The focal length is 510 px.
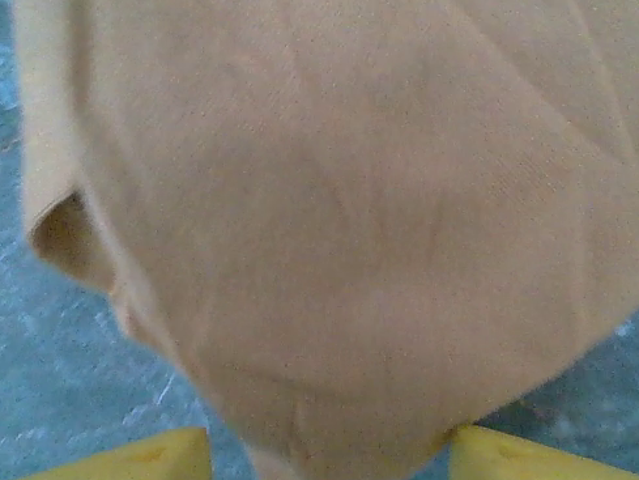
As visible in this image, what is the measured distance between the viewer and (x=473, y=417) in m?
0.089

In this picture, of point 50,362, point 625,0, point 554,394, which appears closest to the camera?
point 625,0

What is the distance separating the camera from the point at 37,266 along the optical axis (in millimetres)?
109

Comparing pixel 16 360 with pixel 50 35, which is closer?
pixel 50 35

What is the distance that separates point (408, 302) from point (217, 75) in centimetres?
4.8

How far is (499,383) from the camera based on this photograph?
86mm

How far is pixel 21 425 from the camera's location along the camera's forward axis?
0.418 ft

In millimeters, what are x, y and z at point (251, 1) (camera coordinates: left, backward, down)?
(10, -79, -36)

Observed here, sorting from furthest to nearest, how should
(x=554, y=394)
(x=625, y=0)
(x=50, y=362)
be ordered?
(x=50, y=362) > (x=554, y=394) > (x=625, y=0)

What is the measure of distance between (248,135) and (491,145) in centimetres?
3.8

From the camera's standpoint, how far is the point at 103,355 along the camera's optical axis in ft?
0.369

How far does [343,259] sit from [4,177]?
0.071 metres

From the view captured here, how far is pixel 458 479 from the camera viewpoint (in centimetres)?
8.6

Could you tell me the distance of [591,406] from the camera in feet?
0.289

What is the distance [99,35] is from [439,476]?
0.102m

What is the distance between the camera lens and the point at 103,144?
3.36 inches

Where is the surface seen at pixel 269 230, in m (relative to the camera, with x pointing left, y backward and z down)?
(0.008, -0.085, -0.001)

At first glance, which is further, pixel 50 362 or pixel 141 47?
pixel 50 362

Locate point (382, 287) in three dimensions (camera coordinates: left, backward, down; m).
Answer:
(-0.011, -0.086, 0.008)

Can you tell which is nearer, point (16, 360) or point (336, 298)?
point (336, 298)

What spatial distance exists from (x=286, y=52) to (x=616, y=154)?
51mm

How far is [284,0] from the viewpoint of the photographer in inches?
3.08

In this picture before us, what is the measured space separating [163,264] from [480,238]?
53 mm
